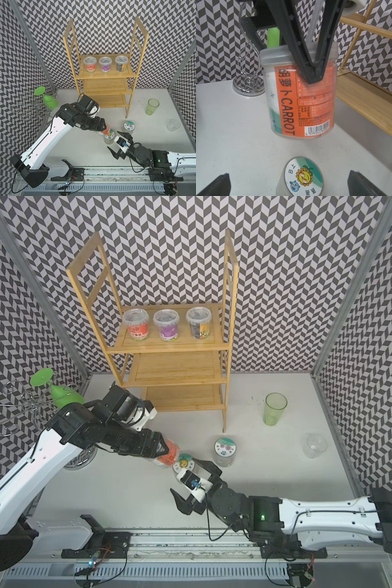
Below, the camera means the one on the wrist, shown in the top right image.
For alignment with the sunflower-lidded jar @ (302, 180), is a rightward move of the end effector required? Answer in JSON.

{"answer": true}

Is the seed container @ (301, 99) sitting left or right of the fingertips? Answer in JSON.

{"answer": "right"}

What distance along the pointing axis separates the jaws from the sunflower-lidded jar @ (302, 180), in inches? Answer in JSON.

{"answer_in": 3.4}

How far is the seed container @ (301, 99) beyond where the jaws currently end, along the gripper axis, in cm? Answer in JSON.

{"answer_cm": 4.5}

